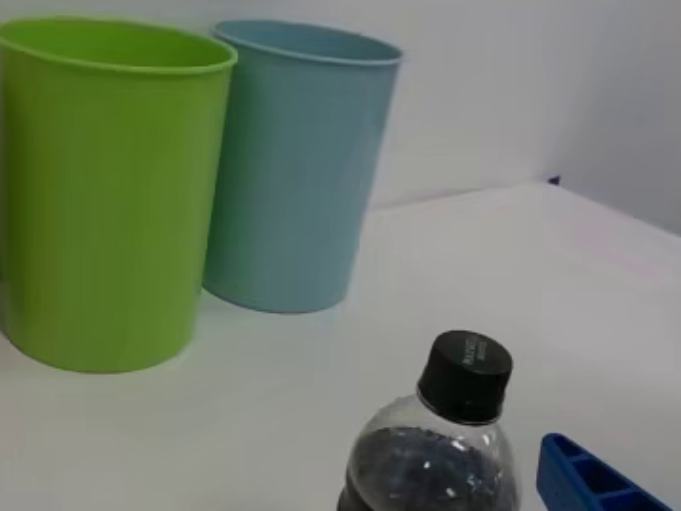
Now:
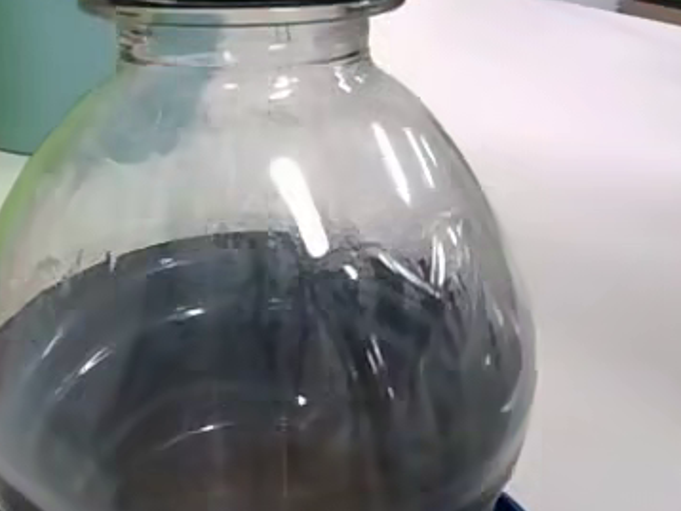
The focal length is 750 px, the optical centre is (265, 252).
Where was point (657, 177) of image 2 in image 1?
[666, 393]
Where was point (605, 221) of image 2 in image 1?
[618, 420]
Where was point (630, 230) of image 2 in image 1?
[634, 429]
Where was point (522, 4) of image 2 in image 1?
[603, 220]
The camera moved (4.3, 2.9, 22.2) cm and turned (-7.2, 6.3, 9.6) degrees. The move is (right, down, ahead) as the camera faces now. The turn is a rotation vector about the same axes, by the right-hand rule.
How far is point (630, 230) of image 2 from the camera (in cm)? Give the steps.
Same point in image 1: (634, 429)
Lens distortion: small
Without the rotation = (634, 429) rotated by (7.2, -6.3, -9.6) degrees = (547, 273)
Disparity in x = 547 - 630 = -83 px
Pixels from centre = 547 - 265 = 282 px
Depth = (focal length * move right - pixels from centre * move ahead) / disparity = (750 * 4.3 - 282 * 22.2) / (-83) = (3225 - 6260.4) / (-83) = -3035.4 / (-83) = 36.6 cm
